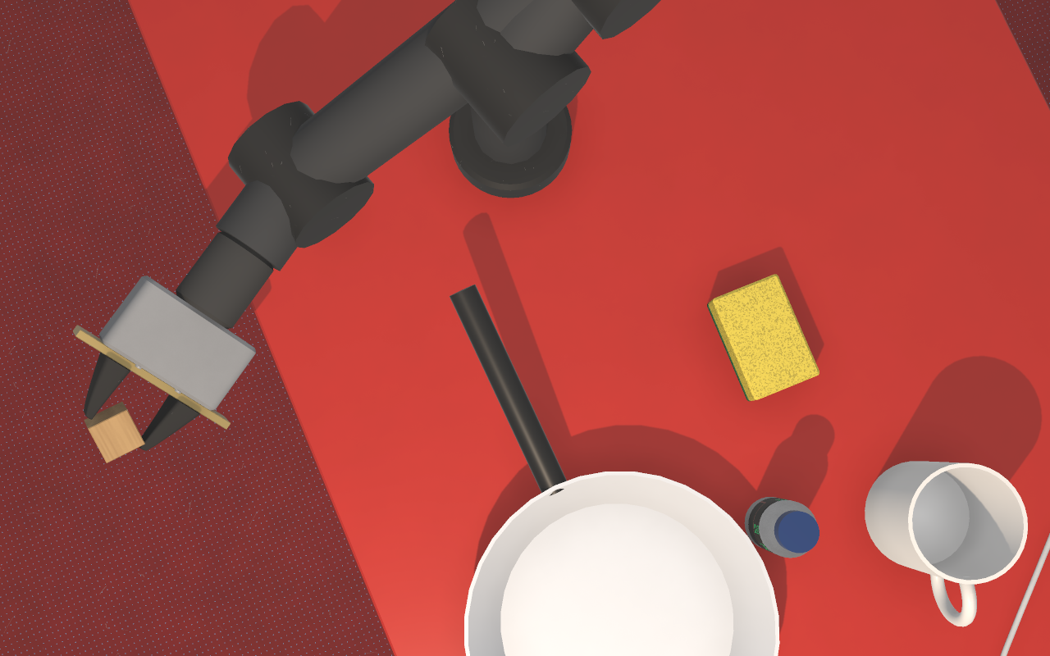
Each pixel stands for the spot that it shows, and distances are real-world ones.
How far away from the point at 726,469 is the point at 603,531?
0.369ft

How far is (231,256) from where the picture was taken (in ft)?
2.608

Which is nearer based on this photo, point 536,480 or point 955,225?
point 536,480

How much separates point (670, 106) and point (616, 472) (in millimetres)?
313

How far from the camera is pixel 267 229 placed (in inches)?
31.40

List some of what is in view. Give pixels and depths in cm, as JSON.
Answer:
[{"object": "bottle", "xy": [782, 526], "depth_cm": 78.4}, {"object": "sponge", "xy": [763, 338], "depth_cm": 85.8}]

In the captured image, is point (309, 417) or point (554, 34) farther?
point (309, 417)

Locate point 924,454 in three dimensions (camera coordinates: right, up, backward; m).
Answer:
(0.325, -0.103, -0.879)

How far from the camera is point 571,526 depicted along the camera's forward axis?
868mm

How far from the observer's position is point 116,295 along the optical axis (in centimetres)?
158.0

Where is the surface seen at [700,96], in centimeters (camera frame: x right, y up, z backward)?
(14.9, 19.6, -91.1)

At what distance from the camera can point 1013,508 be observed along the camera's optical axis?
2.588ft

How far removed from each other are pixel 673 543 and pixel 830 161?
0.343 metres

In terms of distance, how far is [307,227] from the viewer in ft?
2.636

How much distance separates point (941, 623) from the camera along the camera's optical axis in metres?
0.864

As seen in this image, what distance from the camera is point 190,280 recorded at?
796 millimetres

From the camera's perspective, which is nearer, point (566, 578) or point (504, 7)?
point (504, 7)

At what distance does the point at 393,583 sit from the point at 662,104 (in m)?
0.454
